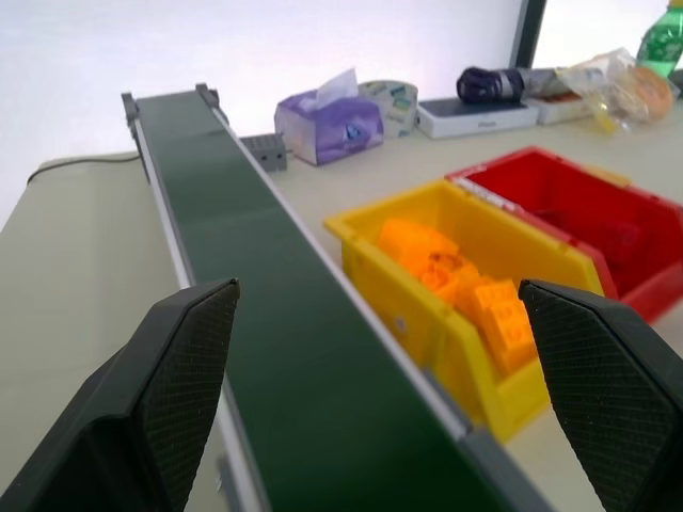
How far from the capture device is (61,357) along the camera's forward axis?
0.305 meters

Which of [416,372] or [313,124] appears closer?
[416,372]

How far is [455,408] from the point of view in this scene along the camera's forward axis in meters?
0.185

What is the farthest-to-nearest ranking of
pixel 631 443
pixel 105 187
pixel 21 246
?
pixel 105 187
pixel 21 246
pixel 631 443

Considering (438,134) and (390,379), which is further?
(438,134)

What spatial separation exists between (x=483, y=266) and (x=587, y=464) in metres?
0.275

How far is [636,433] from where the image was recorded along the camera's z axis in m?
0.064

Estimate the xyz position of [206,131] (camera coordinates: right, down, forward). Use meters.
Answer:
(-0.150, -0.140, 0.465)

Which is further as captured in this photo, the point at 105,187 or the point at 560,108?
the point at 560,108

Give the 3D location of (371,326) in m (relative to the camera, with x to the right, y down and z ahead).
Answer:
(0.015, 0.036, 0.222)

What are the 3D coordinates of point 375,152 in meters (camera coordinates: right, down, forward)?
(0.045, -0.148, 0.585)

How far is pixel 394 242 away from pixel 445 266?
5.6cm

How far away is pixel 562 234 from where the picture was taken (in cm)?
28.6

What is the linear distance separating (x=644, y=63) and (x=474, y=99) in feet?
1.046

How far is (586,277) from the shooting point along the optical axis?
0.264m

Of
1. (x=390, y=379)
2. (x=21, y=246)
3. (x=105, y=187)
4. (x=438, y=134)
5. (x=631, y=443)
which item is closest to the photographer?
(x=631, y=443)

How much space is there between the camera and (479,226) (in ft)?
1.087

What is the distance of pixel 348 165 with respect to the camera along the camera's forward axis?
553 millimetres

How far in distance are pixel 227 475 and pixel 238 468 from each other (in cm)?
1.4

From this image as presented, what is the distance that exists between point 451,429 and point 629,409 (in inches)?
4.54

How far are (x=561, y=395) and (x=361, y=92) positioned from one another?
603 mm

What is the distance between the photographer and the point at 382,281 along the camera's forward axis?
268 mm

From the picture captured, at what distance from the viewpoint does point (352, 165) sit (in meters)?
0.553
